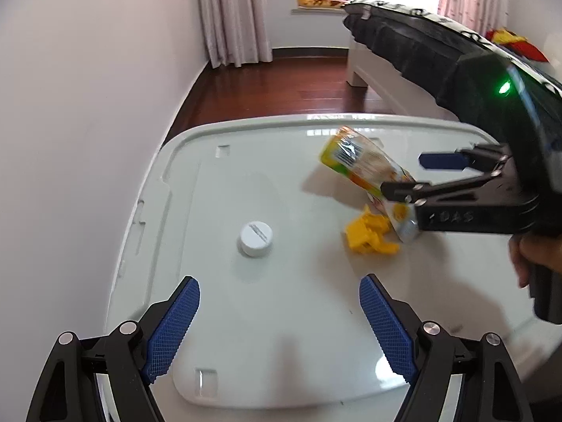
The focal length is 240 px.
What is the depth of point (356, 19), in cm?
88.7
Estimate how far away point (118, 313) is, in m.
0.183
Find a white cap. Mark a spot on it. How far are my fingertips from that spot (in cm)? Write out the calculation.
Where the fingertips would meet: at (281, 281), depth ≈ 13.1 cm
White cap: at (255, 238), depth ≈ 22.5 cm
Ahead = object depth − fingertip depth = 22.5 − 13.1 = 9.4 cm
Right of the fingertips ≈ -2.4 cm
Down from the fingertips ≈ -1.5 cm
Straight-line distance = √(ahead² + right² + down²) = √(9.4² + (-2.4)² + (-1.5)²) = 9.8 cm
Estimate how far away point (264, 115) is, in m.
1.112
